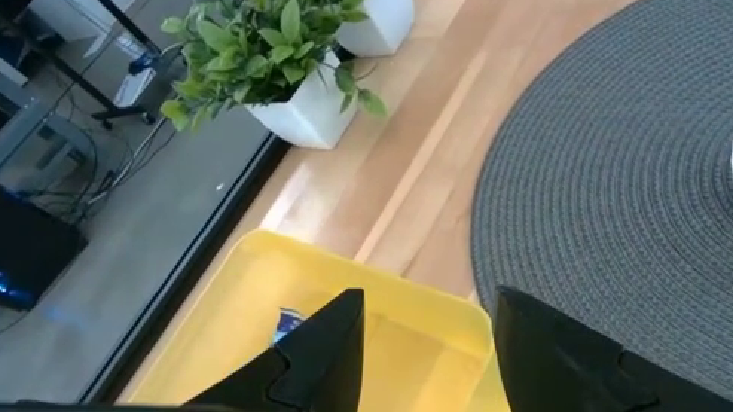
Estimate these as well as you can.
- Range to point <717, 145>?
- approximately 26.0cm
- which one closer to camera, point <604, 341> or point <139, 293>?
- point <604, 341>
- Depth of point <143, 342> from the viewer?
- approximately 40.4cm
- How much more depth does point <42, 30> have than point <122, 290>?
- approximately 123.2cm
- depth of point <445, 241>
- approximately 31.3cm
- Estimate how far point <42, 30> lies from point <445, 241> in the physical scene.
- approximately 398.5cm
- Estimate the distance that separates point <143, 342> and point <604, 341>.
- approximately 41.1cm
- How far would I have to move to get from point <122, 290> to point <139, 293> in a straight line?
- approximately 13.2cm
